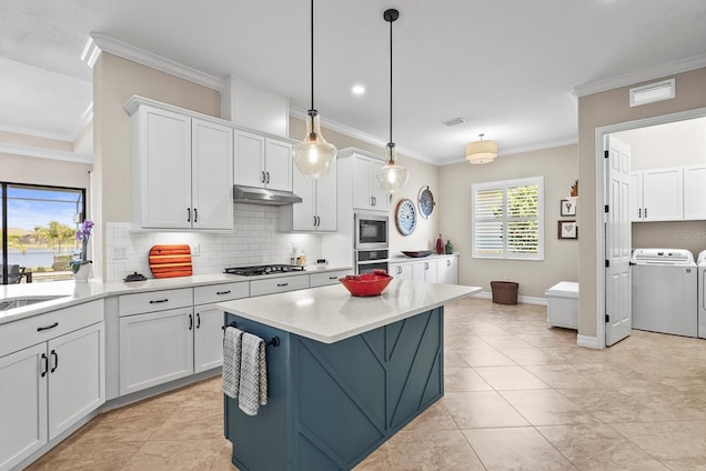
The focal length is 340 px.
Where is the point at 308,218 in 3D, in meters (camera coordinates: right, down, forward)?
(-0.56, -0.21, 4.26)

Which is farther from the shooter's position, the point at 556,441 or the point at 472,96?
the point at 472,96

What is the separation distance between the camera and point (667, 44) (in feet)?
10.1

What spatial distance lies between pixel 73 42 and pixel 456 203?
21.2 ft

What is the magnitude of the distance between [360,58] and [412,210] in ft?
12.7

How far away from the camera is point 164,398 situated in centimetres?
279

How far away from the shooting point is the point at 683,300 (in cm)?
431

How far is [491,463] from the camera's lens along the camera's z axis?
1.97 metres

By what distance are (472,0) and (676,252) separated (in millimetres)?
4294

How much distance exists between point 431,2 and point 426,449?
3.02m

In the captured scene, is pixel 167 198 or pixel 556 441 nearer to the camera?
pixel 556 441

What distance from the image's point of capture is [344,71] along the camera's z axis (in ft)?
11.5

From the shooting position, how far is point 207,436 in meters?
2.26

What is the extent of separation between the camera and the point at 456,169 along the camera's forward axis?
7.38 meters

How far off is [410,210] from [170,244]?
4471 millimetres

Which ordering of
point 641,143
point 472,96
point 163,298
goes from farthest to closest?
1. point 641,143
2. point 472,96
3. point 163,298

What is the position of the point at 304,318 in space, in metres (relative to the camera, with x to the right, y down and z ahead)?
(-0.24, 0.41, 1.70)

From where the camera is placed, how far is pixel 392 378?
2.23 meters

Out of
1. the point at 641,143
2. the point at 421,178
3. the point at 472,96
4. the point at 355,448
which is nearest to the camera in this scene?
the point at 355,448

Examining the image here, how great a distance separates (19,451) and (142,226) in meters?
1.63

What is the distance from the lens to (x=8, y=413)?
176cm

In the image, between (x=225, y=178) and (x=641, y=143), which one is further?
(x=641, y=143)

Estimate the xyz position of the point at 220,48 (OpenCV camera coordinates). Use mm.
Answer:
(-1184, -1669, 3067)
